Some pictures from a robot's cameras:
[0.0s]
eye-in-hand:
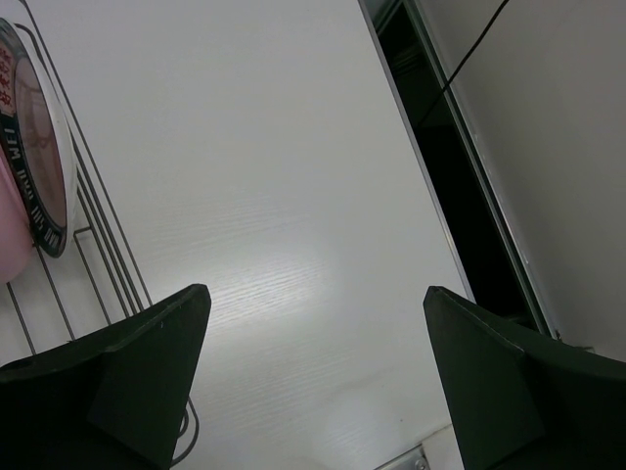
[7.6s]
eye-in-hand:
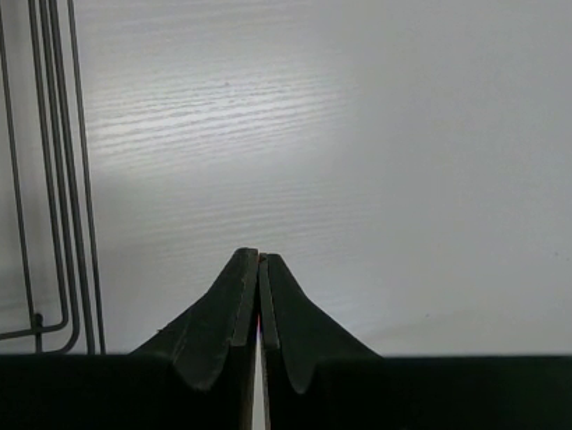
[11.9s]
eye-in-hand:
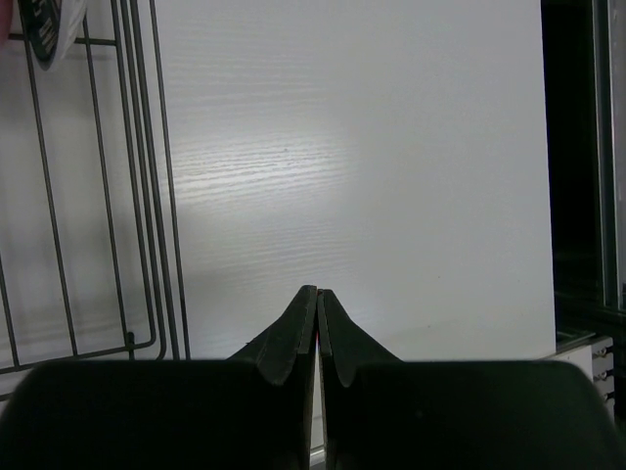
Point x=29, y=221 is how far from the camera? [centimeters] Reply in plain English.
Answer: Around 23.9 cm.
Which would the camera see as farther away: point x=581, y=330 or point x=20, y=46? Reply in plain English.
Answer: Probably point x=581, y=330.
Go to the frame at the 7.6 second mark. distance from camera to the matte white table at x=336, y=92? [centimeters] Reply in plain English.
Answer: 35.9 cm or so.
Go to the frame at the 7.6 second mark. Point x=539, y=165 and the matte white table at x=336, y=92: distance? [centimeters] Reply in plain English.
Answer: Approximately 17.3 cm.
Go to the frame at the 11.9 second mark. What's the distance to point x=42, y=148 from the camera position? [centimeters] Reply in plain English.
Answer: Somewhere near 23.8 cm.
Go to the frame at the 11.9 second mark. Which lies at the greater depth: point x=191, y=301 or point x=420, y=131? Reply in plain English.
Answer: It's point x=420, y=131.
